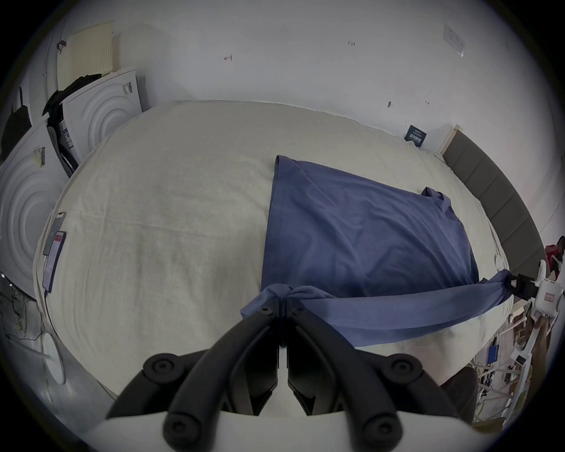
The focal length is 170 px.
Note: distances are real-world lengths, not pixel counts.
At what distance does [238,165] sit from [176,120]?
444mm

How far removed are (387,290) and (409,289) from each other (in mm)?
58

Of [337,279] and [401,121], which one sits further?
[401,121]

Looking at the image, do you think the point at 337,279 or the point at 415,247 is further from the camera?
the point at 415,247

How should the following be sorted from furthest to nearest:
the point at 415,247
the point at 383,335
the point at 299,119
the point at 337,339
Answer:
the point at 299,119, the point at 415,247, the point at 383,335, the point at 337,339

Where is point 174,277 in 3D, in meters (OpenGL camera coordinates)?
(-0.152, -0.071, -0.195)

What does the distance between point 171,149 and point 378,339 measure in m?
0.596

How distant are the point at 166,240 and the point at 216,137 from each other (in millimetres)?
328

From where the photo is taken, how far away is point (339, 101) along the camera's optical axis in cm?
76.4

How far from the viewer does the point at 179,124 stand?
45.5 centimetres

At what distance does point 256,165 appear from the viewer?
34.6cm

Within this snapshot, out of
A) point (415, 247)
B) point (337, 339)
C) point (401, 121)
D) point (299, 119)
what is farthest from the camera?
point (401, 121)

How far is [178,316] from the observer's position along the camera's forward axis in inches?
6.67

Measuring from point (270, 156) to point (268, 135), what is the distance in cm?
12.1

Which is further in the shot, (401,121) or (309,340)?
(401,121)

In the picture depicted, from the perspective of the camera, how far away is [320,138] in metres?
0.484

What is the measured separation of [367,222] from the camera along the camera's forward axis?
298mm

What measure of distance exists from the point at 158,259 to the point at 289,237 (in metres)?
0.205

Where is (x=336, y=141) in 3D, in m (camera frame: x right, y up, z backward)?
(0.178, 0.284, -0.493)

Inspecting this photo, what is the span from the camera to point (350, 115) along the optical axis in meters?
0.819

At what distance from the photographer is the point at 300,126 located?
52.8 cm

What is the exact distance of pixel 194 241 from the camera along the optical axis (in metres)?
0.230

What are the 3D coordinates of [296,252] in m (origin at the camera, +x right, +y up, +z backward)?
(0.020, -0.037, -0.242)
